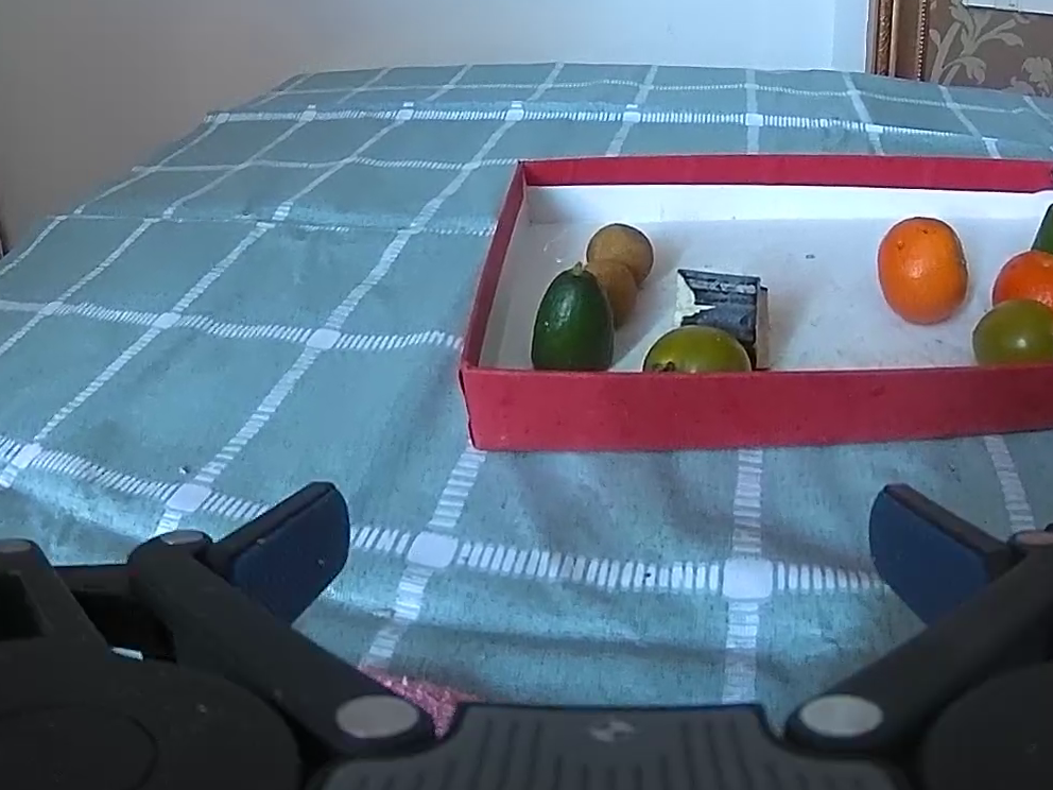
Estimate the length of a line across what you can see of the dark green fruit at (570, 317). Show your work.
Physical size: about 2.7 cm
Opposite edges: (536, 317), (611, 317)
Size in pixels = 611 - 536 = 75 px
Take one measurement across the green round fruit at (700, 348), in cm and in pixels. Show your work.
Physical size: about 3.0 cm
Opposite edges: (651, 348), (743, 348)
Size in pixels = 743 - 651 = 92 px
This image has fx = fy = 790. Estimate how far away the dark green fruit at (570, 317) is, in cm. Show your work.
Distance = focal length * physical size / size in pixels = 790 * 2.7 / 75 = 28.4 cm
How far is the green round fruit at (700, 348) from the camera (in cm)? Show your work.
Distance = focal length * physical size / size in pixels = 790 * 3.0 / 92 = 25.8 cm
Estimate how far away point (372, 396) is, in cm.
28.5
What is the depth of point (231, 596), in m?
0.078
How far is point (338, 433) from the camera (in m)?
0.266
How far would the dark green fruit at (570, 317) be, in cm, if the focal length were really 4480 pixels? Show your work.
Distance = focal length * physical size / size in pixels = 4480 * 2.7 / 75 = 161.3 cm
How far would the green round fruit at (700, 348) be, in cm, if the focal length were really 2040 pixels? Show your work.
Distance = focal length * physical size / size in pixels = 2040 * 3.0 / 92 = 66.5 cm
